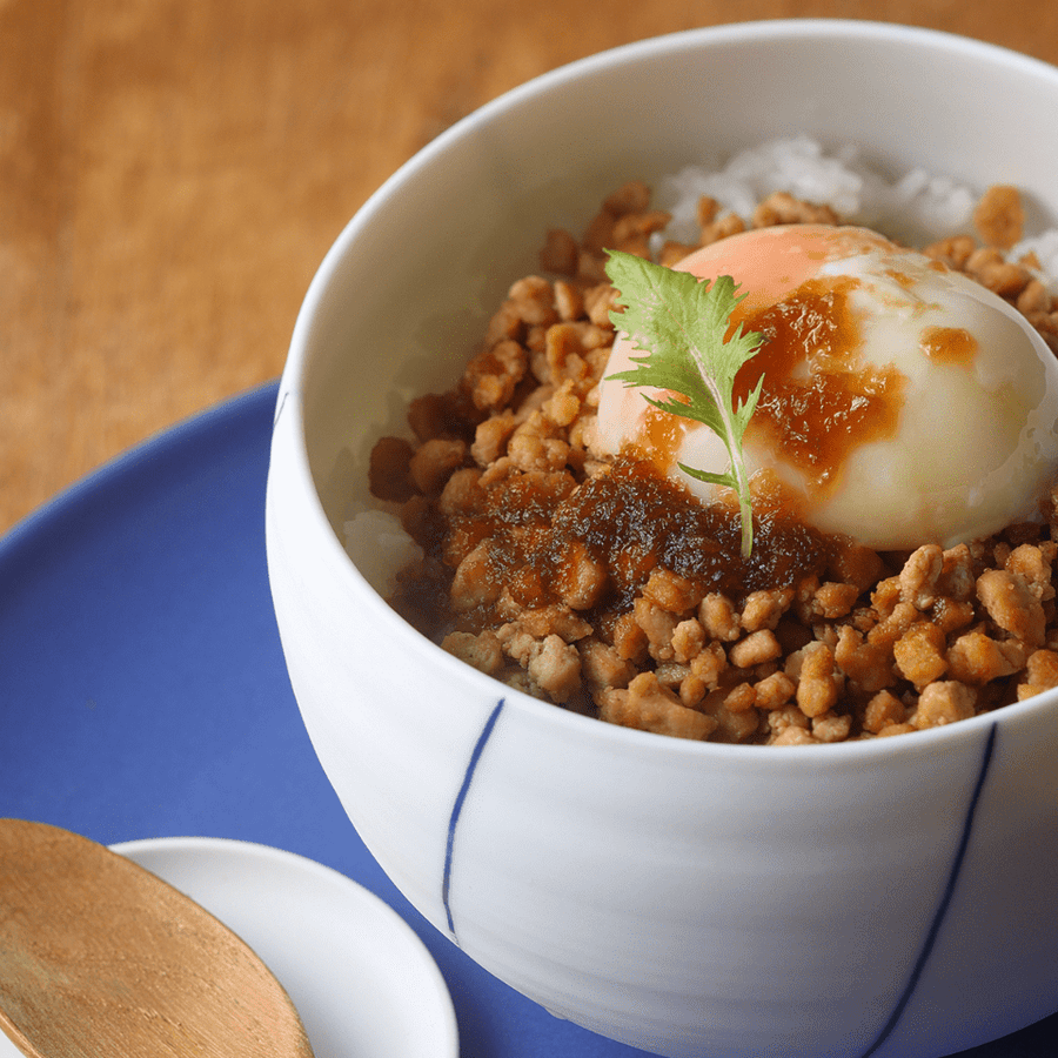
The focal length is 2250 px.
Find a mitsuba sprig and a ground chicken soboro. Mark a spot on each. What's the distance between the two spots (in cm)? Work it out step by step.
Mitsuba sprig: at (690, 359), depth ≈ 24.3 cm
Ground chicken soboro: at (801, 597), depth ≈ 23.9 cm
Gap across the image ≈ 2.8 cm
Depth gap = 24.3 − 23.9 = 0.4 cm
Distance = √(gap across the image² + depth gap²) = √(2.8² + 0.4²) = 2.8 cm
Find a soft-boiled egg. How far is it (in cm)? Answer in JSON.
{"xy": [869, 392], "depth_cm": 24.6}
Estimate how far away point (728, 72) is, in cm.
28.7
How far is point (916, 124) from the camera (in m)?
0.292
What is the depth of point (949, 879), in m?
0.212
